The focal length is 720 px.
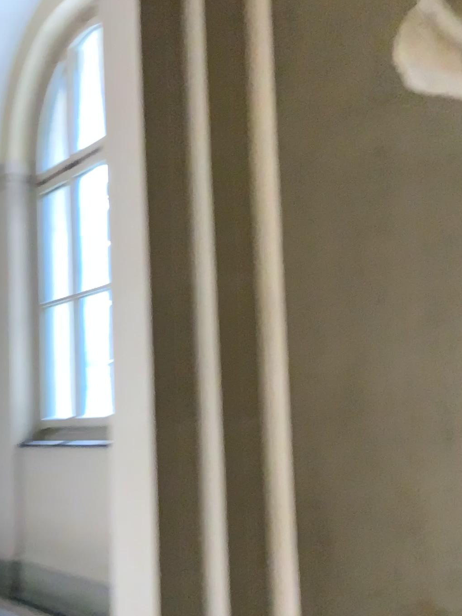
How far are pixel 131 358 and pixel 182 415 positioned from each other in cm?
28

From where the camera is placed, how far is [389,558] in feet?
7.67

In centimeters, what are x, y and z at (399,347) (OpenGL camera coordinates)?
(57, -14, -244)

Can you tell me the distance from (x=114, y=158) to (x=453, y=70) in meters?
1.56

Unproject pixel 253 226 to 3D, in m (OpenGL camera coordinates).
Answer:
(0.08, 0.29, -2.58)

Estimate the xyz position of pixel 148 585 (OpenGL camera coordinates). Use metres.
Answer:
(-0.28, -0.95, -2.44)

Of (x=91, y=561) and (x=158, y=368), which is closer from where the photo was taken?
(x=158, y=368)

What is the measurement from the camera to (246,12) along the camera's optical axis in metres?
2.65

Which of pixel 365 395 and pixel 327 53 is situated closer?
pixel 365 395

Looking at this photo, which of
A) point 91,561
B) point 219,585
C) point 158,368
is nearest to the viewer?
point 219,585

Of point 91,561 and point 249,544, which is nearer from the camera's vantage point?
point 249,544

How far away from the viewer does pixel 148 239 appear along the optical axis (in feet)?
8.60

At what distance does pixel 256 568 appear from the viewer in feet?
7.87

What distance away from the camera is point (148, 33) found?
2.73m

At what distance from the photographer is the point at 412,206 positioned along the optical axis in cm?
251

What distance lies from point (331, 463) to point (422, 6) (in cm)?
145

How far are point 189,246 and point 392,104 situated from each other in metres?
0.87

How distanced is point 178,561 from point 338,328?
38.6 inches

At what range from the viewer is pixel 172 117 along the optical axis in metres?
2.69

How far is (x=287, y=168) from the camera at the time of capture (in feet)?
8.15

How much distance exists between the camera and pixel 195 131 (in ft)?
8.51

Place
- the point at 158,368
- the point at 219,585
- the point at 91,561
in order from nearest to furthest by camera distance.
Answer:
the point at 219,585, the point at 158,368, the point at 91,561

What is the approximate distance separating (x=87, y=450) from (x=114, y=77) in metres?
2.65
